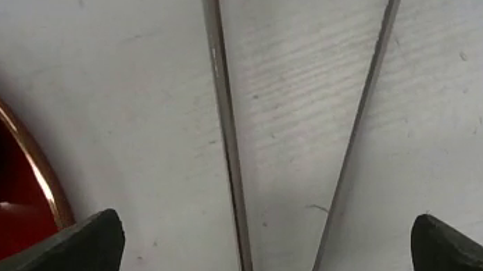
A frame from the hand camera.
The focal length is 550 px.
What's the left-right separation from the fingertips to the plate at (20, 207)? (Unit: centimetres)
left by 12.3 centimeters

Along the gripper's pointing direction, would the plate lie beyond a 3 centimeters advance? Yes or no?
yes

